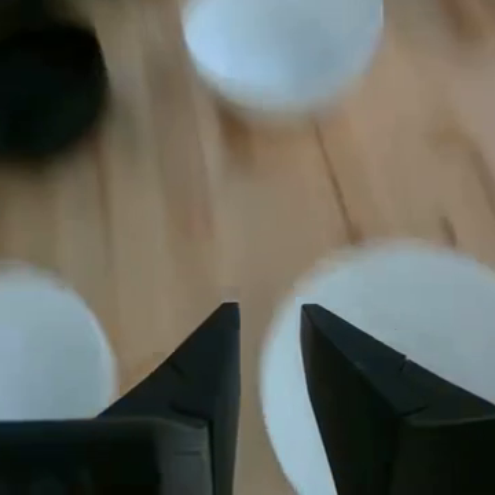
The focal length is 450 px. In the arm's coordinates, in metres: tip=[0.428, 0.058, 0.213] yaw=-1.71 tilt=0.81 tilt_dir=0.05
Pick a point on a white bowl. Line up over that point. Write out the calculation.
White bowl: pixel (413, 293)
Going straight down, the gripper lands at: (314, 402)
Error right in the image ~ 0.071 m
Error up in the image ~ 0.067 m
Image right, in the arm's axes = (cos(yaw), sin(yaw)) = (cos(-1.71), sin(-1.71)) = (-0.139, -0.990)
Image up, in the arm's axes = (-sin(yaw), cos(yaw)) = (0.990, -0.139)
Move = error right * image right + error up * image up = 0.071 * (-0.139, -0.990) + 0.067 * (0.990, -0.139) = (0.056, -0.080) m
Target = tip + move = (0.428, 0.058) + (0.056, -0.080) = (0.484, -0.022) m
Distance to move = sqrt(0.056**2 + (-0.080)**2) = 0.098 m
Already lined up (within 0.02 m)? 0.098 >= 0.02, so no
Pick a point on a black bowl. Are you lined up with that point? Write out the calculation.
Black bowl: pixel (22, 95)
Going straight down, the gripper lands at: (314, 402)
Error right in the image ~ -0.258 m
Error up in the image ~ 0.280 m
Image right, in the arm's axes = (cos(yaw), sin(yaw)) = (cos(-1.71), sin(-1.71)) = (-0.139, -0.990)
Image up, in the arm's axes = (-sin(yaw), cos(yaw)) = (0.990, -0.139)
Move = error right * image right + error up * image up = -0.258 * (-0.139, -0.990) + 0.280 * (0.990, -0.139) = (0.313, 0.216) m
Target = tip + move = (0.428, 0.058) + (0.313, 0.216) = (0.741, 0.274) m
Distance to move = sqrt(0.313**2 + 0.216**2) = 0.380 m
Lined up (within 0.02 m)? 0.380 >= 0.02, so no
